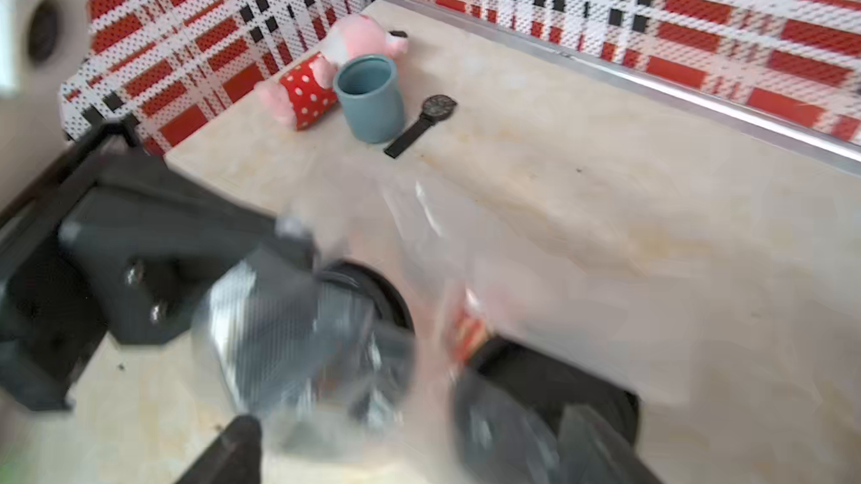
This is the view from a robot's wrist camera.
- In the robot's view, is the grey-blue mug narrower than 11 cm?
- Yep.
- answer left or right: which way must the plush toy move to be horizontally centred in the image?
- Right.
